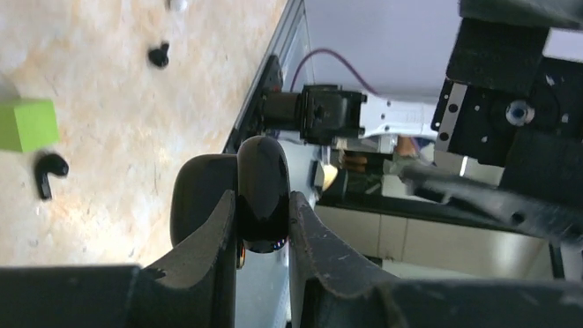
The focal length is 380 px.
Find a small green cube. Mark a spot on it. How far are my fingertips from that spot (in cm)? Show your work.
Where the fingertips would meet: at (265, 201), depth ≈ 14.9 cm
Small green cube: at (18, 120), depth ≈ 19.8 cm
Forward = object depth - fingertip depth = 19.8 - 14.9 = 4.9 cm
Right of the fingertips ≈ -12.9 cm
Down from the fingertips ≈ -3.6 cm
Distance = √(forward² + right² + down²) = √(4.9² + (-12.9)² + (-3.6)²) = 14.3 cm
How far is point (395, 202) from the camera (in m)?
4.551
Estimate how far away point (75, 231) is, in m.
0.276
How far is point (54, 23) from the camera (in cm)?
24.1
